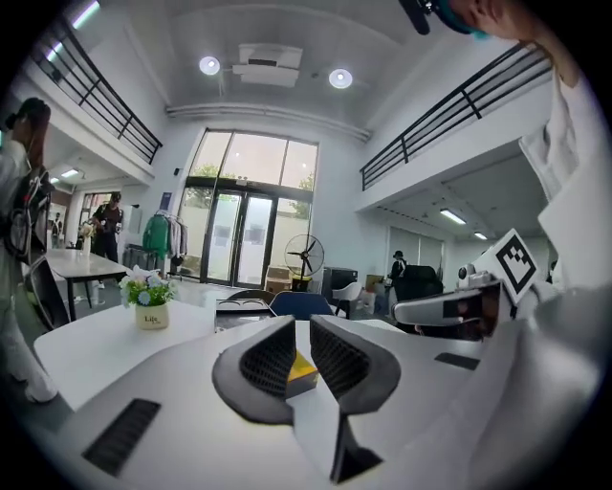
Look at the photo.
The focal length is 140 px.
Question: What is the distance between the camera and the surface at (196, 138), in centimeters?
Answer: 294.9

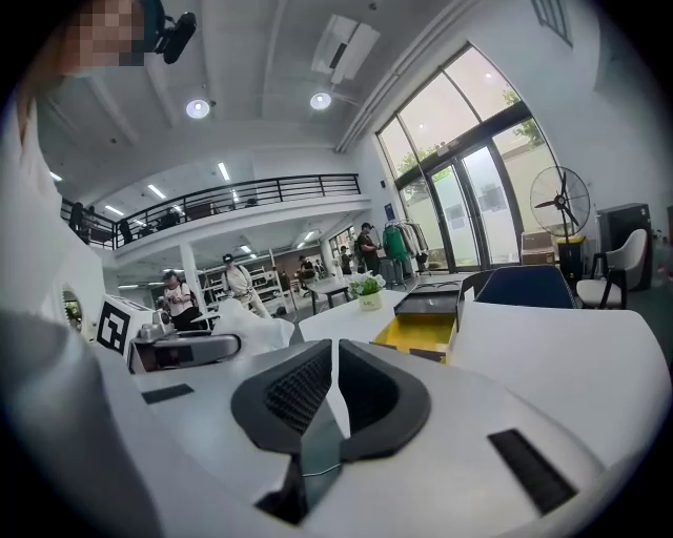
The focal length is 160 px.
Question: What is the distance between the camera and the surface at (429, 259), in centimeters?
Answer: 380.0

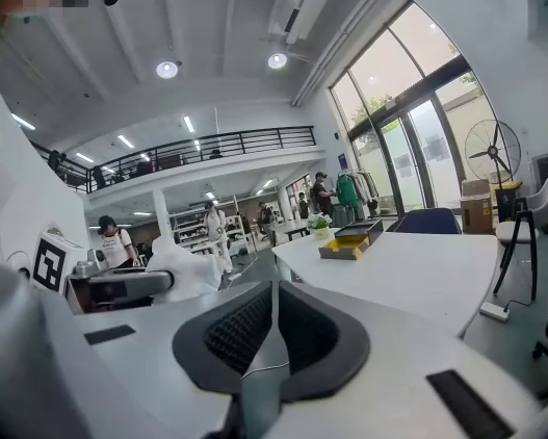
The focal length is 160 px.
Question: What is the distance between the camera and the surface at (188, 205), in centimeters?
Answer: 650.4

